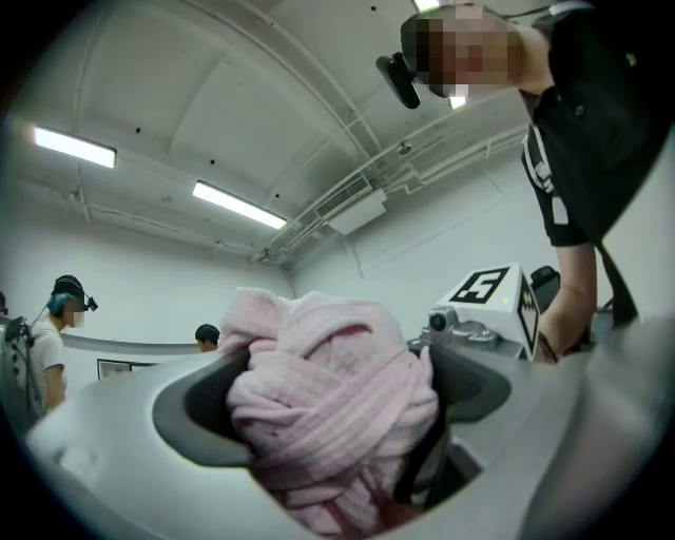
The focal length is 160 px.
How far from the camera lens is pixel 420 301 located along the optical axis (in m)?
2.084

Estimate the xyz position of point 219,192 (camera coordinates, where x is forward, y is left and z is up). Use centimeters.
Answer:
(127.8, 121.5, 78.4)

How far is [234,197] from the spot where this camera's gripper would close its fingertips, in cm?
190.5

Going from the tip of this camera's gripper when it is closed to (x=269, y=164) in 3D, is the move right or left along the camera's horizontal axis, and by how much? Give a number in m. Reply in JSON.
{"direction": "left", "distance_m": 0.931}

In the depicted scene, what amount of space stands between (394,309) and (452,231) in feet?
4.649

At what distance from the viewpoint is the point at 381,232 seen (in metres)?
2.581

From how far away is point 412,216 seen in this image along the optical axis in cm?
232.4

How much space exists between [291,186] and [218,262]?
5.883 ft

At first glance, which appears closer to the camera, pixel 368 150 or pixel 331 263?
pixel 368 150

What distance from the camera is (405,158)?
1.881 m

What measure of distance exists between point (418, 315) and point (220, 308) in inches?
117.73

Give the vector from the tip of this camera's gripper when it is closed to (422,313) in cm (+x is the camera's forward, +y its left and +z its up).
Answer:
(192.6, -111.8, -54.9)

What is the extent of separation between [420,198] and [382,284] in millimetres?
1520

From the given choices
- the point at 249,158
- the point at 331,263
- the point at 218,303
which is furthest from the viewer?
the point at 331,263

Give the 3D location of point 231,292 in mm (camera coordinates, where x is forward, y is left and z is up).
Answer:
(2394, 1868, -379)

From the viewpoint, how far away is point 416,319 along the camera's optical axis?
2064 millimetres

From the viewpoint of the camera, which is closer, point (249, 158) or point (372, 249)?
point (249, 158)

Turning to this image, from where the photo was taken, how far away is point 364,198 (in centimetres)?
204.4

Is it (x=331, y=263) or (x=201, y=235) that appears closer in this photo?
(x=201, y=235)

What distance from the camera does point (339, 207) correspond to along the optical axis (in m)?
2.096

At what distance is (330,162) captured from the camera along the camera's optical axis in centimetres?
199.3

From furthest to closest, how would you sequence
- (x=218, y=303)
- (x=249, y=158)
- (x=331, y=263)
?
1. (x=331, y=263)
2. (x=218, y=303)
3. (x=249, y=158)

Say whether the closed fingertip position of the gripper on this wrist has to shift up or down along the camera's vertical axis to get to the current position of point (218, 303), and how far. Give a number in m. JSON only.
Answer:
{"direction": "down", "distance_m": 0.471}

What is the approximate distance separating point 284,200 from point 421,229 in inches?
85.94

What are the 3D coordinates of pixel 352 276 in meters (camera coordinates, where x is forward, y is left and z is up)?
(2.716, -0.199, -0.110)

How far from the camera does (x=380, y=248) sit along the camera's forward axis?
2.545 metres

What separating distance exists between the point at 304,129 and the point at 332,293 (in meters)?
2.515
